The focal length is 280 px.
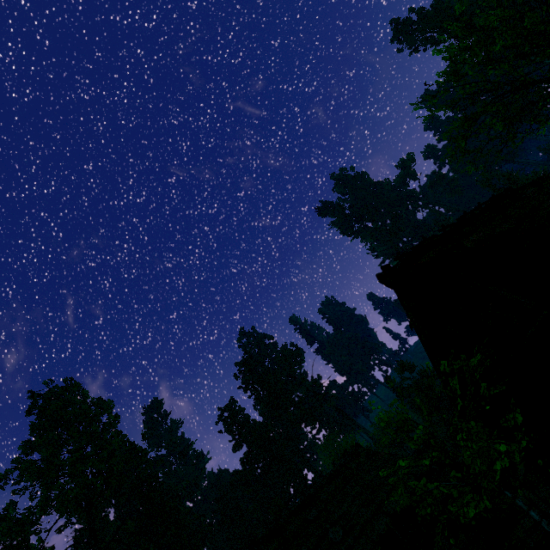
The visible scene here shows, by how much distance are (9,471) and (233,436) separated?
1416 inches

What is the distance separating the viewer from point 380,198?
256ft

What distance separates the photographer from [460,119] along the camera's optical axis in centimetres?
1603

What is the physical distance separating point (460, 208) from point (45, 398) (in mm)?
101443

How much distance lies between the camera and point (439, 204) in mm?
74938

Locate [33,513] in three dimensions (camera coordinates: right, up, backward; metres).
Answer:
(-32.13, -31.79, -36.66)

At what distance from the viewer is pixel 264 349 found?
78.5 meters

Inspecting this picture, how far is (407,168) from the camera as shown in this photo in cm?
7738

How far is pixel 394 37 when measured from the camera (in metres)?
68.4

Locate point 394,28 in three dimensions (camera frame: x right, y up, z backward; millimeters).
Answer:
(28593, 59147, -66062)

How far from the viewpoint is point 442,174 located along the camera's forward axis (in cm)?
7169

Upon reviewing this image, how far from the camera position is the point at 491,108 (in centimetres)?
1633

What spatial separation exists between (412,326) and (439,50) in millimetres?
21828

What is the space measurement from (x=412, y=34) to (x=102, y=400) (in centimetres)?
10467

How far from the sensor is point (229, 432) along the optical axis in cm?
5881

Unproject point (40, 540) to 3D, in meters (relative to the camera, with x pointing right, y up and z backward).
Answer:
(-28.66, -32.45, -33.66)

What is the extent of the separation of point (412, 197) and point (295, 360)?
56768 mm
